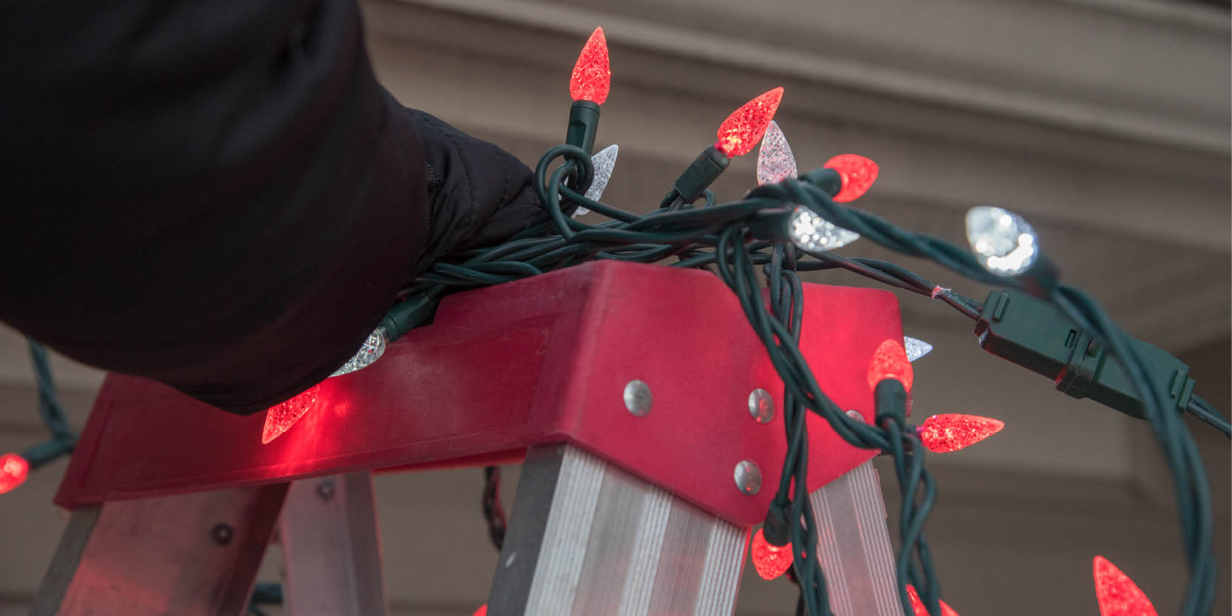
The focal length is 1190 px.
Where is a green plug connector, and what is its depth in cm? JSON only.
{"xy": [1074, 353], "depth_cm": 38.5}
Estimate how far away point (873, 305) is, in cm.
43.5
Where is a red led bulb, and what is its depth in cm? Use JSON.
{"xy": [956, 431], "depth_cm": 39.5}
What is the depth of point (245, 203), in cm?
32.9
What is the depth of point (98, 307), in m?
0.336
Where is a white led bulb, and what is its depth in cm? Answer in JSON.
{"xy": [1002, 240], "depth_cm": 30.1}
